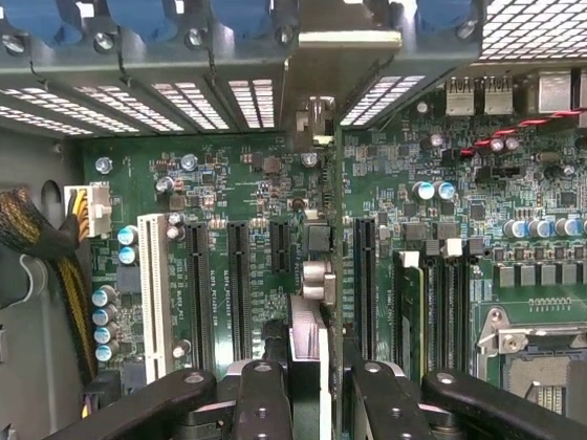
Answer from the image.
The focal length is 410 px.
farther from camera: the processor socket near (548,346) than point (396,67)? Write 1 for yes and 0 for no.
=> 1
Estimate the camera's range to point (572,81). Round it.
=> About 18 centimetres.
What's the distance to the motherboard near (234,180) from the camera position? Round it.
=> About 20 centimetres.
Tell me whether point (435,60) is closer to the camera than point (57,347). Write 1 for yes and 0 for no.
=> 1
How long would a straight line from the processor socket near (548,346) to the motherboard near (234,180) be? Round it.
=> About 18 centimetres.
